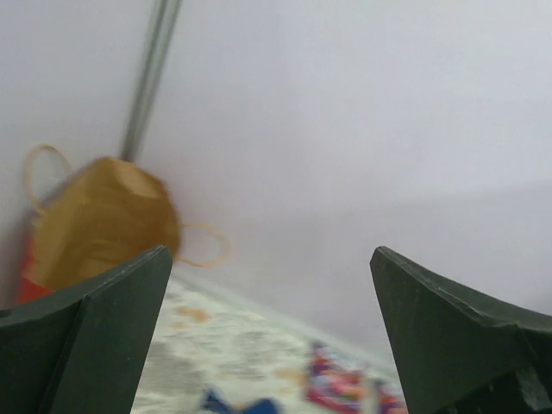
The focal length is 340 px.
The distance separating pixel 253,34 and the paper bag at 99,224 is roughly 0.43 m.
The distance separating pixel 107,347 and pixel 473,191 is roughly 0.68 m.
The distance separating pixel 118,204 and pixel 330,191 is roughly 0.40 m.
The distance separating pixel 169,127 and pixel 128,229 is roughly 0.21 m.
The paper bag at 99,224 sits 0.61 m from the camera.
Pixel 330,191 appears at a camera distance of 0.66 m.
